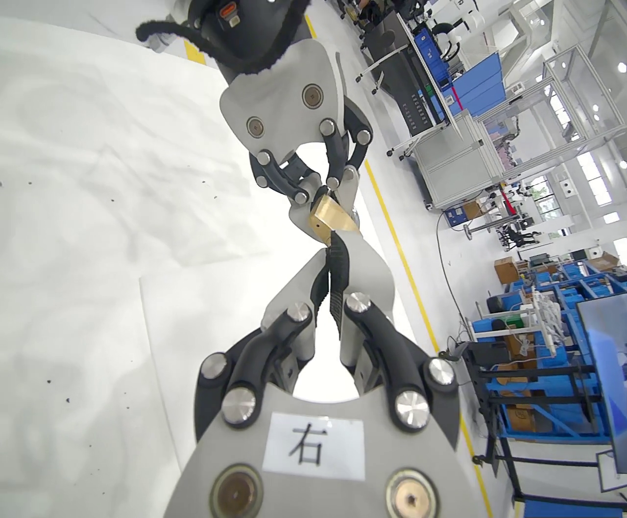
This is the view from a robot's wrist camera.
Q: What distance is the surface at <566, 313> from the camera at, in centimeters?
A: 284.1 cm
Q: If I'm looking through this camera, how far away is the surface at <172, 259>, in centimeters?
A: 23.5 cm
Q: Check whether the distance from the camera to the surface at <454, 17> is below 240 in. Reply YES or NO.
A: YES
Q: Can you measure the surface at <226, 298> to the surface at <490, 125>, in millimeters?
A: 3452 mm
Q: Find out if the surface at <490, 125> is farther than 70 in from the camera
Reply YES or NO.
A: YES
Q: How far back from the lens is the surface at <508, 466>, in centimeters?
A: 202.1 cm
